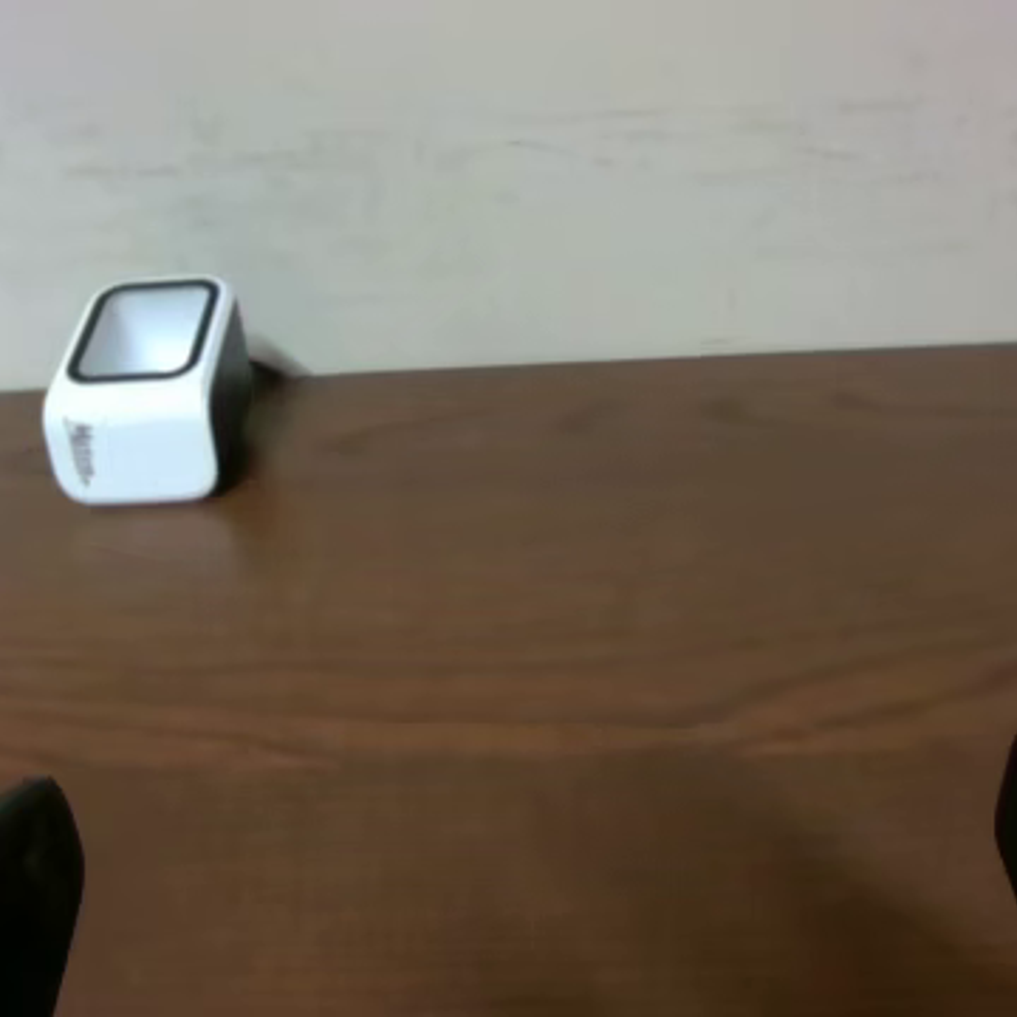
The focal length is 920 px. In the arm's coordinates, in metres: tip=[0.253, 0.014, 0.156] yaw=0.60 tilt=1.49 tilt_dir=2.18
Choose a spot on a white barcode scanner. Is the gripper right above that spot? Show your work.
White barcode scanner: at (145, 399)
Going straight down, the gripper lands: below the image
Error right in the image ≈ -0.192 m
Error up in the image ≈ 0.358 m
Image right, in the arm's axes = (cos(yaw), sin(yaw)) = (cos(0.60), sin(0.60)) = (0.825, 0.565)
Image up, in the arm's axes = (-sin(yaw), cos(yaw)) = (-0.565, 0.825)
Move = error right × image right + error up × image up = -0.192 × (0.825, 0.565) + 0.358 × (-0.565, 0.825) = (-0.361, 0.187) m
Goal = tip + move = (0.253, 0.014) + (-0.361, 0.187) = (-0.108, 0.201) m
Length of the move = √((-0.361)² + 0.187²) = 0.407 m
Lined up (within 0.02 m)? 0.407 ≥ 0.02, so no
